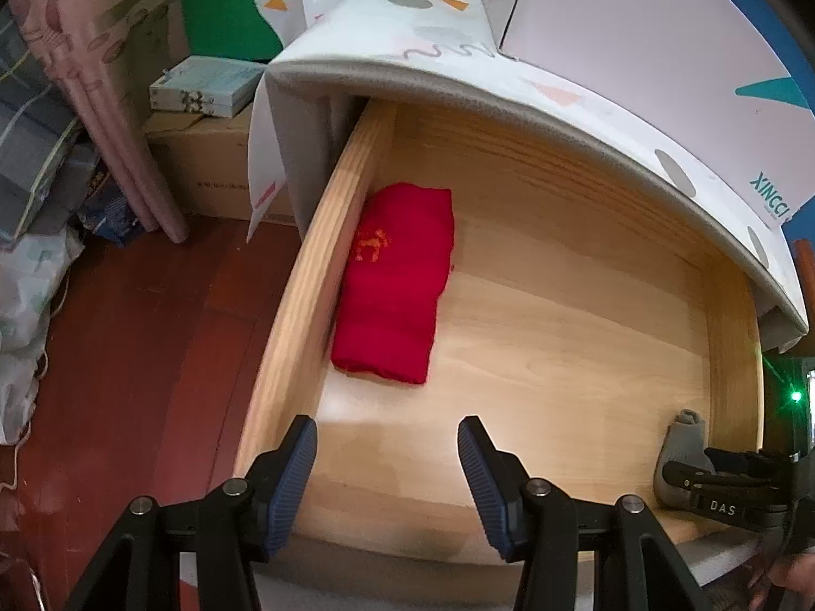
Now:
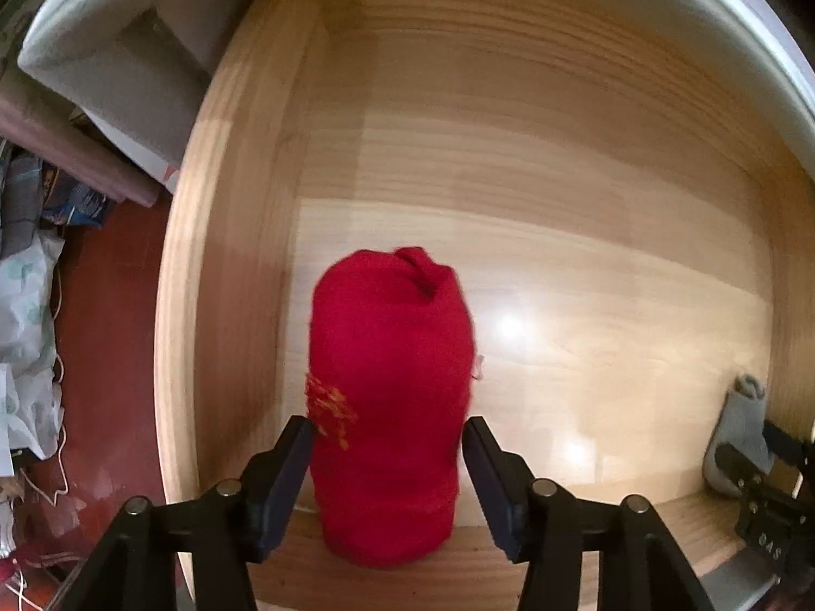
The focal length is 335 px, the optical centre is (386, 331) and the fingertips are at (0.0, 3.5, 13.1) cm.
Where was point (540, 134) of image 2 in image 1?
[527, 232]
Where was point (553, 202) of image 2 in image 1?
[530, 276]
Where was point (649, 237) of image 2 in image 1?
[600, 305]
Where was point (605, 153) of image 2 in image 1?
[571, 248]
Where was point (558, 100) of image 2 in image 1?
[542, 210]
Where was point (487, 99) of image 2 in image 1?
[494, 205]
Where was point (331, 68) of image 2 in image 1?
[391, 161]
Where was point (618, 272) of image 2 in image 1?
[575, 325]
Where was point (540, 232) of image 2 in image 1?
[519, 294]
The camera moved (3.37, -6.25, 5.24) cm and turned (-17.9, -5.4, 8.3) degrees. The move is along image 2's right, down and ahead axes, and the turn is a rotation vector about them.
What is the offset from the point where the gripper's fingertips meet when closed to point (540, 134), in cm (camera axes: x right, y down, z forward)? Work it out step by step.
In image 1: (527, 232)
Lens distortion: too large to triangulate
Depth by eye ≈ 14.3 cm
Right of the camera ≈ 8.3 cm
Down from the camera ≈ -10.6 cm
Offset = (right, down, depth) − fingertips = (8.3, -10.6, 14.3) − (0.0, 3.5, 13.1) = (8.3, -14.1, 1.2) cm
If I closed now, would that point be between the fingertips? no
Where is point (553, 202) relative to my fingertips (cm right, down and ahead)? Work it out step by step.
In image 1: (530, 276)
Lens distortion: too large to triangulate
Depth by eye ≈ 14.5 cm
Right of the camera ≈ 8.5 cm
Down from the camera ≈ -6.5 cm
Offset = (right, down, depth) − fingertips = (8.5, -6.5, 14.5) − (0.0, 3.5, 13.1) = (8.5, -10.0, 1.4) cm
If I closed now, would that point be between the fingertips? no
